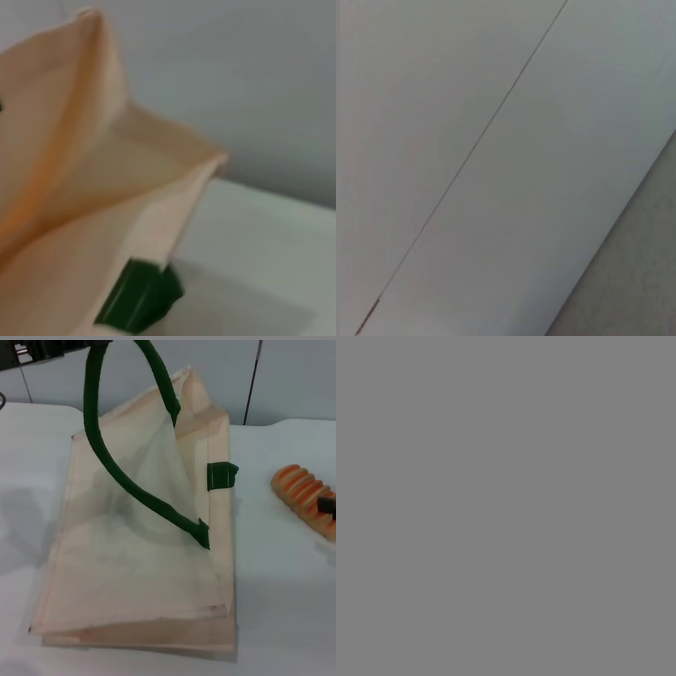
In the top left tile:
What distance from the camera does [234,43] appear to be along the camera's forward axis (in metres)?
0.532

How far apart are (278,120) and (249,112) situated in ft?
0.104

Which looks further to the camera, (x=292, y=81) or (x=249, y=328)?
(x=292, y=81)

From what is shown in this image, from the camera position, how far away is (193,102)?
613 mm

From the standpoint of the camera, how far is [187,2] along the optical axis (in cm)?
54.6

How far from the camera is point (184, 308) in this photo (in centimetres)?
44.2

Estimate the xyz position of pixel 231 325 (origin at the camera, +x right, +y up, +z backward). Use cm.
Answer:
(4.3, -10.7, -41.6)

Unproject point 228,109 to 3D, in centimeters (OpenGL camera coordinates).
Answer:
(5.7, 5.5, -58.2)

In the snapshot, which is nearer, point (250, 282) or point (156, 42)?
point (250, 282)

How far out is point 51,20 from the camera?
0.710 m

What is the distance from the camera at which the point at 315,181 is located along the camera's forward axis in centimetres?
55.3

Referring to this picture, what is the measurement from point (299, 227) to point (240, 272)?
0.219ft

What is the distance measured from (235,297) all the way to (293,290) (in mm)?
41

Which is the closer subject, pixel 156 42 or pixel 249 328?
pixel 249 328

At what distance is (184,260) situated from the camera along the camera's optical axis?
1.599 feet

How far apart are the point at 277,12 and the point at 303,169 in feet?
0.484

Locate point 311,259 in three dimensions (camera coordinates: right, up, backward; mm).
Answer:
(106, -68, -452)

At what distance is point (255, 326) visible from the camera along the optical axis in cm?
41.0

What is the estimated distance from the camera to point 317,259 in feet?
1.478

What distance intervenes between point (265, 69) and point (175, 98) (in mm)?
133

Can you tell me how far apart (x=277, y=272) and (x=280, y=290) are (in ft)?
0.067
